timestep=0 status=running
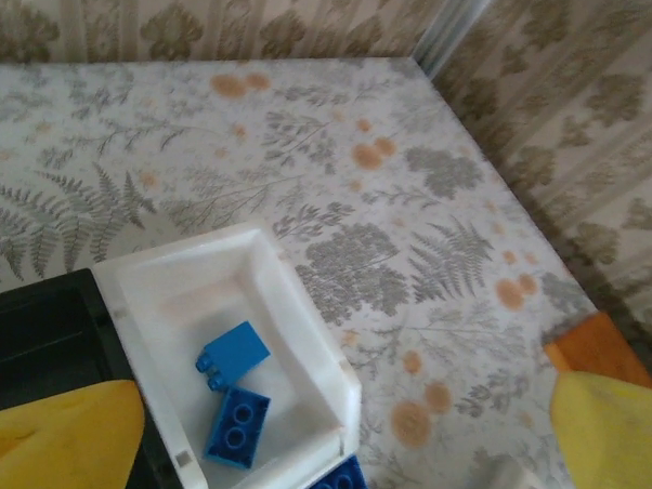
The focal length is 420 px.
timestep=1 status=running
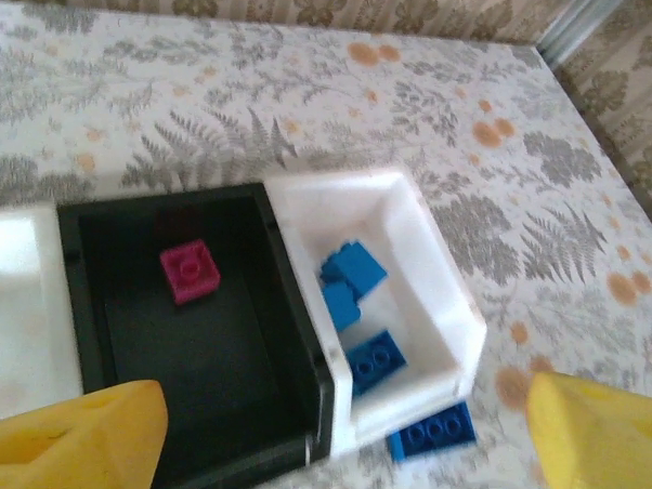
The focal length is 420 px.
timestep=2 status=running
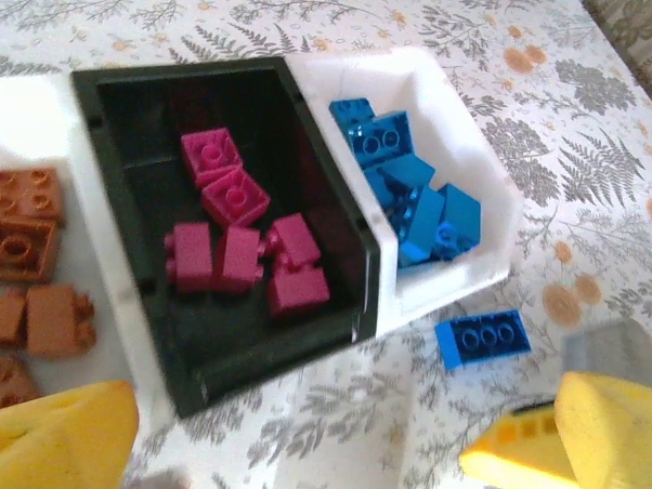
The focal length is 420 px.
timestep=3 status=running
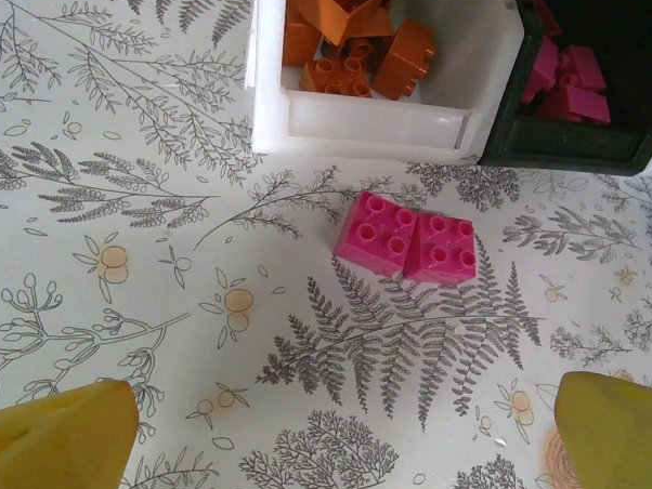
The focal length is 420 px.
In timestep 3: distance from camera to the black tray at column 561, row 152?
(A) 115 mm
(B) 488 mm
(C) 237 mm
(C)
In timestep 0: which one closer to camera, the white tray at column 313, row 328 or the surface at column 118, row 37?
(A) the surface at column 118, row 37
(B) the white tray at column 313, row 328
(B)
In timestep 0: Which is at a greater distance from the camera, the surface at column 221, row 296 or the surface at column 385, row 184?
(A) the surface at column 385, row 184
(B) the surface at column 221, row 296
(A)
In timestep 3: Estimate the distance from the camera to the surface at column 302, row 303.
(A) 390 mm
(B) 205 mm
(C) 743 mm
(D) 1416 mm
(B)
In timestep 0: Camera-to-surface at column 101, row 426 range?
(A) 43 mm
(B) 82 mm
(B)
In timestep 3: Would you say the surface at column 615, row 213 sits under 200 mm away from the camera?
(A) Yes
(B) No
(B)
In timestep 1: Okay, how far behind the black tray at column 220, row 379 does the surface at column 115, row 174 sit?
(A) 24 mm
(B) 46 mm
(B)
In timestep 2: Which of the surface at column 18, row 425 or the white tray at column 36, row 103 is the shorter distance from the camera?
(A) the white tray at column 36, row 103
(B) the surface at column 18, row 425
(B)
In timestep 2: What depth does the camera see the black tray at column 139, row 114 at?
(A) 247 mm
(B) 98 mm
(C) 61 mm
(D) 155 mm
(A)
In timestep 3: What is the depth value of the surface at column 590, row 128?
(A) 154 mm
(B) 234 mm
(B)
